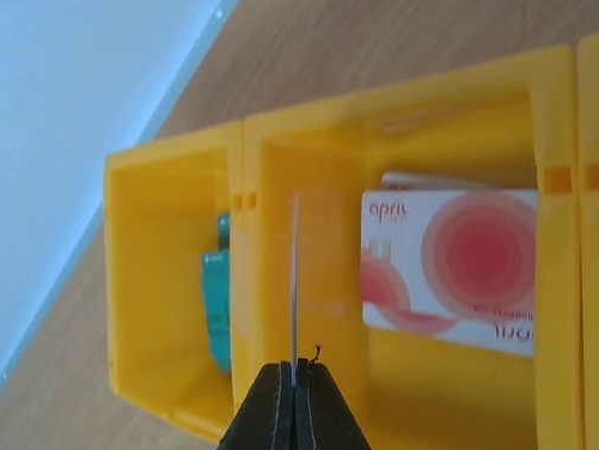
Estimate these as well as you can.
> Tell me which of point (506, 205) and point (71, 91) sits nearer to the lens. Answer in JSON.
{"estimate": "point (506, 205)"}
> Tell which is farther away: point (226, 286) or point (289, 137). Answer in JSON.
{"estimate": "point (226, 286)"}
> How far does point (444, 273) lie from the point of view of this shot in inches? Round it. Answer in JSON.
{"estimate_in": 8}
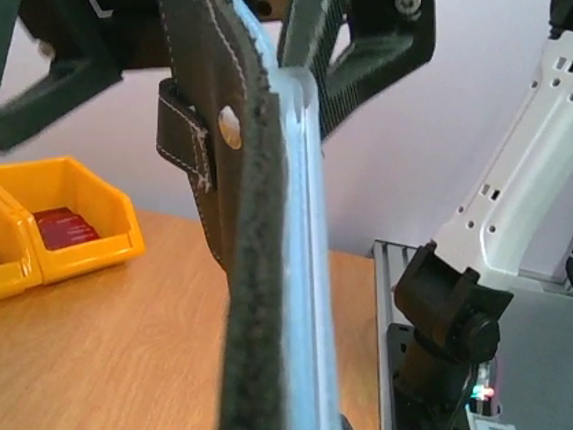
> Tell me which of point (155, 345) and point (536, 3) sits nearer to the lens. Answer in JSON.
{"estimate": "point (155, 345)"}
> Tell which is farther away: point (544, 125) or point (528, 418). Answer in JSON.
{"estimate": "point (528, 418)"}
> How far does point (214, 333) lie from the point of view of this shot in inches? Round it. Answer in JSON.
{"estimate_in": 22}
